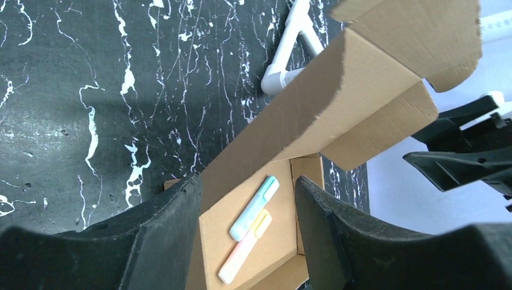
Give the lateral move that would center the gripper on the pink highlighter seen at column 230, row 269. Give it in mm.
25 millimeters to the left
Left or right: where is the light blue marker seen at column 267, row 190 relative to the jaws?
Right
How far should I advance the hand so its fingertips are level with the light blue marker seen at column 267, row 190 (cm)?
Around 12.5 centimeters
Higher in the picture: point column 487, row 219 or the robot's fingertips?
The robot's fingertips
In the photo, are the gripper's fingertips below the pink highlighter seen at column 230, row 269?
No
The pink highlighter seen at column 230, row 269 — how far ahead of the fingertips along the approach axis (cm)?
Around 1.3 centimeters
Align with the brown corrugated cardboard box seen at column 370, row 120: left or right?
Right
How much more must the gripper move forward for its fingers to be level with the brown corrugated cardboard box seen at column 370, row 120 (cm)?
Around 18.9 centimeters
